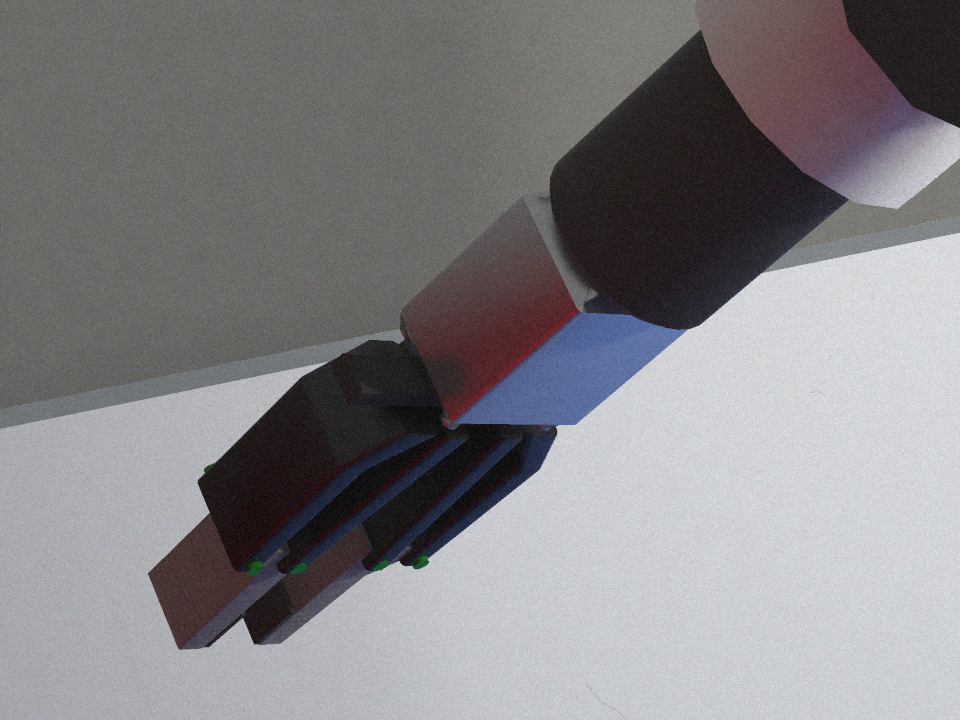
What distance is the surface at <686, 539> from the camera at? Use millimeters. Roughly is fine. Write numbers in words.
One thousand two hundred forty-three millimetres.

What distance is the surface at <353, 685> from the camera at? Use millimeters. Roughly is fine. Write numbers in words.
One thousand one hundred eighty-seven millimetres.

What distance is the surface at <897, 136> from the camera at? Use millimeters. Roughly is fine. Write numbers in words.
Six hundred fifty-nine millimetres.

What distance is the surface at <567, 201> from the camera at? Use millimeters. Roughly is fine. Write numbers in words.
Seven hundred eight millimetres.

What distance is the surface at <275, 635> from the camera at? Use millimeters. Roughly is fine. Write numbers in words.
Eight hundred twenty-five millimetres.

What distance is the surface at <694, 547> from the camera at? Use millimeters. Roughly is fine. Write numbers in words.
One thousand two hundred forty-six millimetres.

